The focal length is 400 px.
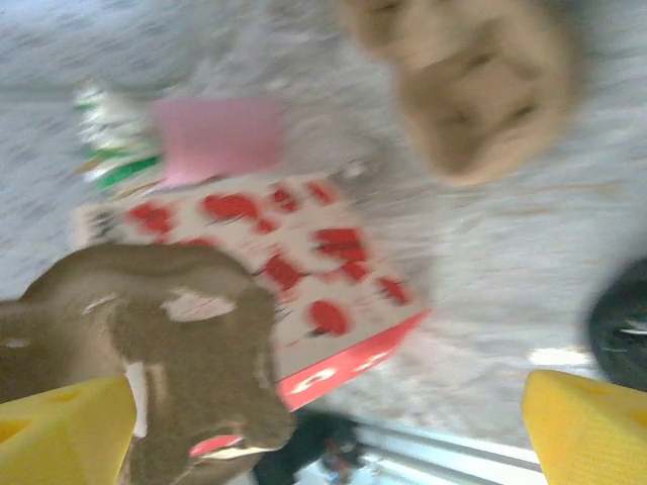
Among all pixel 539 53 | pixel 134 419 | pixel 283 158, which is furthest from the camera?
pixel 283 158

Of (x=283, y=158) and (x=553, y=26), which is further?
(x=283, y=158)

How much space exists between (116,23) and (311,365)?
73.8 centimetres

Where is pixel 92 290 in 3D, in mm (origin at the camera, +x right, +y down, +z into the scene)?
(-83, 17, 141)

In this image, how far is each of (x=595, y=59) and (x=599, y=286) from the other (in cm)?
14.2

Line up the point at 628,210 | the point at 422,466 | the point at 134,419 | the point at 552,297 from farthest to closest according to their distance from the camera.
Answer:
the point at 422,466 > the point at 552,297 > the point at 628,210 > the point at 134,419

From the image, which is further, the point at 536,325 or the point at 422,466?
the point at 422,466

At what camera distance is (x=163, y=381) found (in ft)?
0.437

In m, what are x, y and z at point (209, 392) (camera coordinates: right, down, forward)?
(-0.040, 0.053, 0.138)

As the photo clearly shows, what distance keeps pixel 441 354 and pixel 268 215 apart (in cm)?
22.0

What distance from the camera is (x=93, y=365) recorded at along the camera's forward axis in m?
0.132

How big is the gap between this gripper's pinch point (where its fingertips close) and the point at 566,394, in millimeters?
50

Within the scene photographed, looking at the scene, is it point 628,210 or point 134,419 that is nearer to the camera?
point 134,419

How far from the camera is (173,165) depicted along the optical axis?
466 mm

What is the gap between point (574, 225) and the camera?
262mm

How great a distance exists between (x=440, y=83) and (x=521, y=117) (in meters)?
0.062

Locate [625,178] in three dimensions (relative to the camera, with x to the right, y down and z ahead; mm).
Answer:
(180, -39, 234)

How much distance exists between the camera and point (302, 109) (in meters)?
0.476

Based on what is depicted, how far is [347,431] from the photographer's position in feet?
1.818

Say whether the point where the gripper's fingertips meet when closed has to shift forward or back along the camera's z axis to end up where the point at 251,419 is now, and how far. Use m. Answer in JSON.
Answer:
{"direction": "forward", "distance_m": 0.048}

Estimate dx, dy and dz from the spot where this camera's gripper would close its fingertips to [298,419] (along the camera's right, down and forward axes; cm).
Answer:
(-4.3, 24.6, 53.1)

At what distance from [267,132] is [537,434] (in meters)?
0.492

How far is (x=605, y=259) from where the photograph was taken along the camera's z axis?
252 millimetres

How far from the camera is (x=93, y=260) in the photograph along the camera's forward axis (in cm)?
14.9

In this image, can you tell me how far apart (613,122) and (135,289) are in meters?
0.271

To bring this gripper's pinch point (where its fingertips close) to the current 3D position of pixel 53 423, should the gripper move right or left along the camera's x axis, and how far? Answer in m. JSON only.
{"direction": "left", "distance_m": 0.049}

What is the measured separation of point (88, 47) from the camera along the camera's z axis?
746 mm
